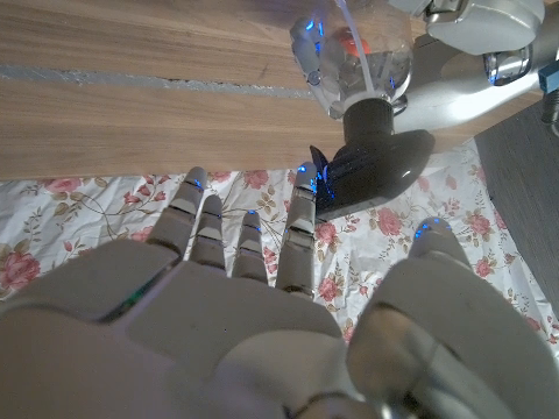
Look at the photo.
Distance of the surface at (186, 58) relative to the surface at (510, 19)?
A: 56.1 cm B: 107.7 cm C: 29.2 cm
C
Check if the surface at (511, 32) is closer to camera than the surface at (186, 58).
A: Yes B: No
A
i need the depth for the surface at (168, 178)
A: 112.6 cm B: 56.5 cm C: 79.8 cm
B
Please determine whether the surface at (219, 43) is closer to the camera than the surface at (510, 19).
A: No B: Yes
A
